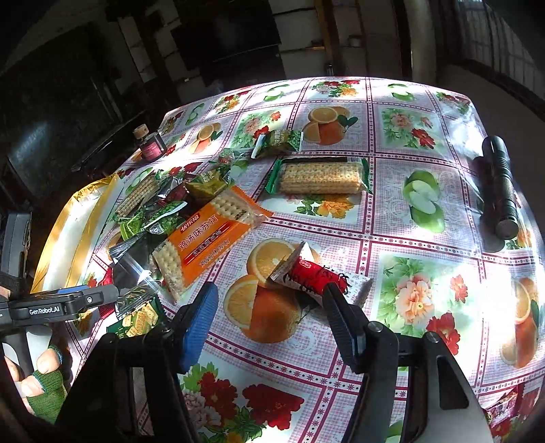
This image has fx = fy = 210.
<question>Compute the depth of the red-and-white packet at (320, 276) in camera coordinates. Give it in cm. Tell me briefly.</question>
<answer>About 13.8 centimetres.</answer>
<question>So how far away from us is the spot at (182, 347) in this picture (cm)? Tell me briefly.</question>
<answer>Depth: 6.3 centimetres.</answer>
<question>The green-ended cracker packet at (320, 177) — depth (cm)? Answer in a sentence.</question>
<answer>That's 20.2 centimetres.</answer>
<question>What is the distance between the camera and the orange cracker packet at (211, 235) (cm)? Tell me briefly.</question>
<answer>Maybe 18.4 centimetres.</answer>
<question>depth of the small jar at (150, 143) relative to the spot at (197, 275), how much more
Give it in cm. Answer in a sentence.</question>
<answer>I'd say 20.5 centimetres.</answer>
